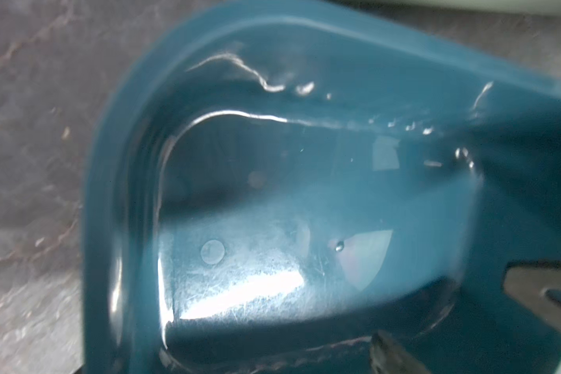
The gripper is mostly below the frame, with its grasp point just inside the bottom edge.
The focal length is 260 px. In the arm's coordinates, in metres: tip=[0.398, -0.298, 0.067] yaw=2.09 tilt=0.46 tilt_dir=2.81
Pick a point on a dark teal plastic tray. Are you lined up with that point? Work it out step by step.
Dark teal plastic tray: at (332, 167)
Where the gripper would land: (213, 297)
Offset right in the image ≈ 0.067 m
Offset up in the image ≈ 0.063 m
Image right, in the arm's axes = (cos(yaw), sin(yaw)) = (cos(2.09), sin(2.09)) = (-0.496, 0.868)
Image up, in the arm's axes = (-sin(yaw), cos(yaw)) = (-0.868, -0.496)
Move = offset right × image right + offset up × image up = 0.067 × (-0.496, 0.868) + 0.063 × (-0.868, -0.496) = (-0.088, 0.027) m
New position = tip + move = (0.398, -0.298) + (-0.088, 0.027) = (0.310, -0.271) m
Distance to move = √((-0.088)² + 0.027²) = 0.092 m
Lined up (within 0.02 m)? 0.092 ≥ 0.02, so no
